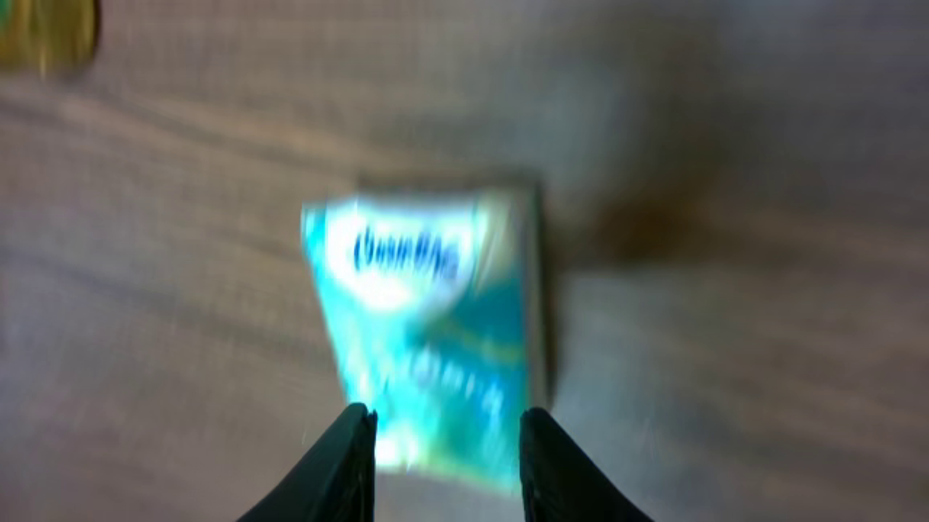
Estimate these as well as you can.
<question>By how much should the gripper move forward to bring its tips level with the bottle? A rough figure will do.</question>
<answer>8 cm.</answer>
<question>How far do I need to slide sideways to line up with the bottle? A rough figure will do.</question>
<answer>Left: 12 cm.</answer>
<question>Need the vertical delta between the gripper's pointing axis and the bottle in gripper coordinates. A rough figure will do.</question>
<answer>Up: 8 cm.</answer>
